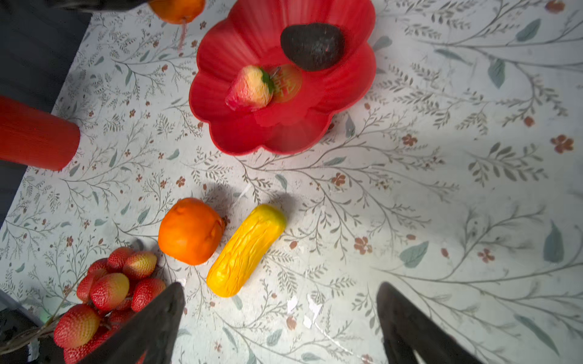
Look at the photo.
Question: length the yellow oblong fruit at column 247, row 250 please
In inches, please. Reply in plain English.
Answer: The estimate for the length of the yellow oblong fruit at column 247, row 250 is 4.4 inches.

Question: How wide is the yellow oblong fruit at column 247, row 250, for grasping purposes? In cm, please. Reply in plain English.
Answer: The breadth of the yellow oblong fruit at column 247, row 250 is about 4.3 centimeters.

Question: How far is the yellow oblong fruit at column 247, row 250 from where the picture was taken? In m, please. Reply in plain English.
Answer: The yellow oblong fruit at column 247, row 250 sits 0.229 meters from the camera.

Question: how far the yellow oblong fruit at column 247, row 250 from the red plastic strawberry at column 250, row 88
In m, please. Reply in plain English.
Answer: The direct distance between the yellow oblong fruit at column 247, row 250 and the red plastic strawberry at column 250, row 88 works out to 0.188 meters.

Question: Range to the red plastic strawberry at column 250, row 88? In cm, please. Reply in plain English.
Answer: The estimated depth of the red plastic strawberry at column 250, row 88 from the camera is 26.4 centimeters.

